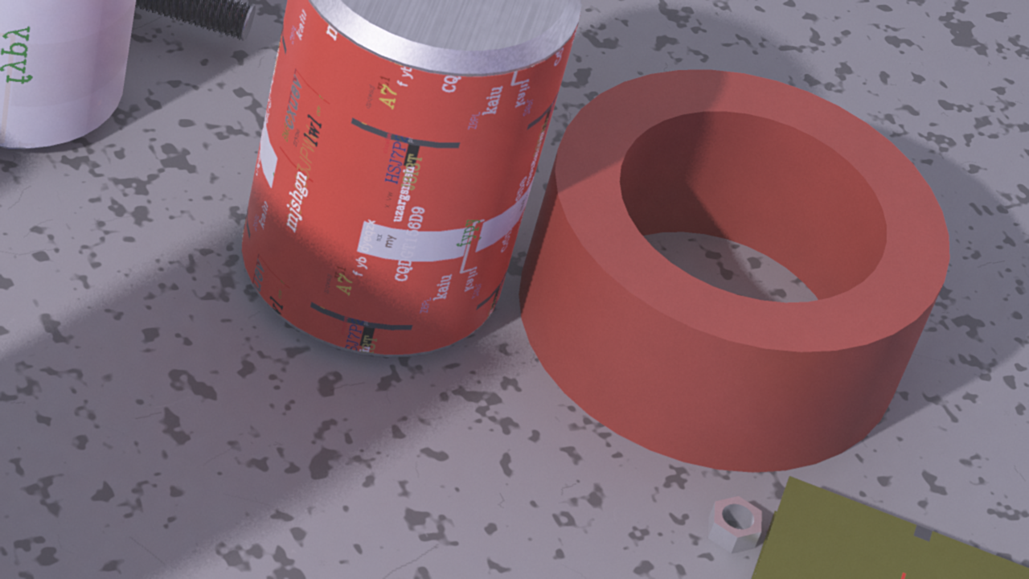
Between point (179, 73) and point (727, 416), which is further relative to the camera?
point (179, 73)

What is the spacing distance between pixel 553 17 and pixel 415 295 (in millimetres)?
87

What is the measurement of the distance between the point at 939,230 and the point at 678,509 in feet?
0.360

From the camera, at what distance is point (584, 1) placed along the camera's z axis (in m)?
0.881

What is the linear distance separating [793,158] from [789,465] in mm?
94

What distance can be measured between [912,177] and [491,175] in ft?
0.451

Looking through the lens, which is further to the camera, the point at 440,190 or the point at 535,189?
the point at 535,189

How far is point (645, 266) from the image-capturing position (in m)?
0.726

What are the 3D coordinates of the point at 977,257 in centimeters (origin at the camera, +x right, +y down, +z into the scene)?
(14.1, -1.0, 83.2)

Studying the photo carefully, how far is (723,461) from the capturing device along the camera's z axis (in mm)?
743

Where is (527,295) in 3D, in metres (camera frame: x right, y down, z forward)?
(0.004, 0.002, 0.766)

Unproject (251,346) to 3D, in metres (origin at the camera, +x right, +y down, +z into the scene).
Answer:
(-0.071, 0.016, 0.742)

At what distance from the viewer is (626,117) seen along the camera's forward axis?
768 millimetres

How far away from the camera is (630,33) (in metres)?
0.874

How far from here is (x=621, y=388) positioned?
73.7cm

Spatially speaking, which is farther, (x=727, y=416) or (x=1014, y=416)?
(x=1014, y=416)

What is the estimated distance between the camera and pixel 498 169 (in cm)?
70.6

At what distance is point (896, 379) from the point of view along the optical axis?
0.758 metres

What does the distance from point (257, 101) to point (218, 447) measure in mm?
139

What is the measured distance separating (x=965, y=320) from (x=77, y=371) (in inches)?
10.39

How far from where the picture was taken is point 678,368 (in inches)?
28.47
